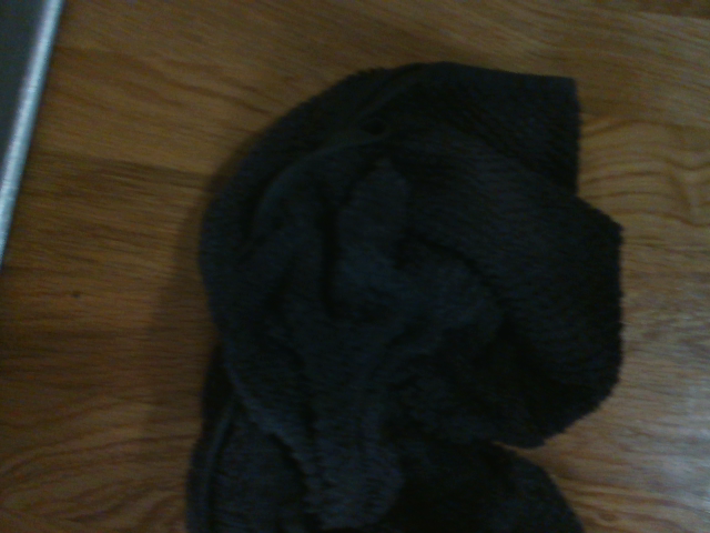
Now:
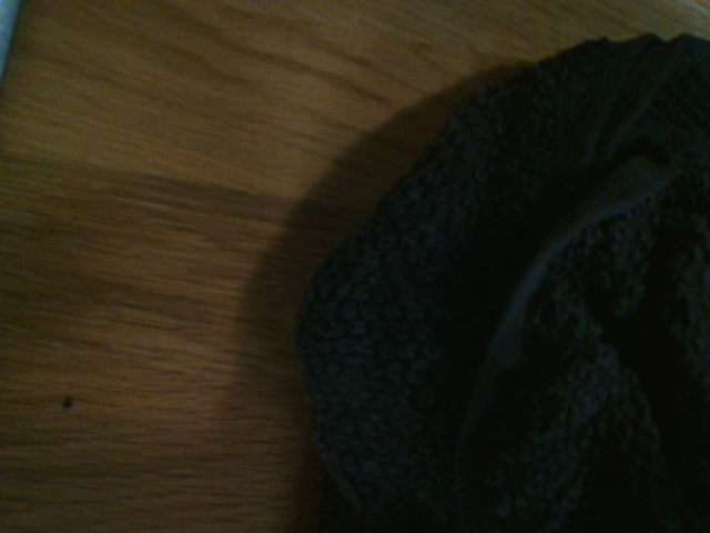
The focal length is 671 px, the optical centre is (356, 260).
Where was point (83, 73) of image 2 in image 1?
[85, 102]
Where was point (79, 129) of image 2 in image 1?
[82, 136]
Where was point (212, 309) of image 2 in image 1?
[159, 240]
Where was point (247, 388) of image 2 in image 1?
[180, 287]
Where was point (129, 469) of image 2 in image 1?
[111, 333]
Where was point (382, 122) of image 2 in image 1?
[263, 125]
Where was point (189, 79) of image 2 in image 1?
[146, 103]
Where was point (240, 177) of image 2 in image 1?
[176, 161]
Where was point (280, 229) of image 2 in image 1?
[200, 193]
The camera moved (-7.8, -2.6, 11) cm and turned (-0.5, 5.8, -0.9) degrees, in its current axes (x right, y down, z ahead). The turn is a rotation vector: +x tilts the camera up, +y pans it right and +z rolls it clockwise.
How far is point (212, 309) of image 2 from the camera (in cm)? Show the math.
Match in image 1: (159, 240)
Lens distortion: small
Without the rotation = (159, 240) rotated by (0.5, -5.8, 0.9) degrees = (83, 230)
Shift in x = 83 - 212 = -129 px
Pixels from centre = 83 - 356 = -273 px
Depth = (focal length * move right - pixels from centre * move ahead) / shift = (671 * (-7.8) - (-273) * 11) / (-129) = (-5233.8 - (-3003)) / (-129) = -2230.8 / (-129) = 17.3 cm
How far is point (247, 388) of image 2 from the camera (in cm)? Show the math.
Match in image 1: (180, 287)
Lens distortion: small
Without the rotation = (180, 287) rotated by (0.5, -5.8, 0.9) degrees = (105, 279)
Shift in x = 105 - 247 = -142 px
Pixels from centre = 105 - 356 = -251 px
Depth = (focal length * move right - pixels from centre * move ahead) / shift = (671 * (-7.8) - (-251) * 11) / (-142) = (-5233.8 - (-2761)) / (-142) = -2472.8 / (-142) = 17.4 cm
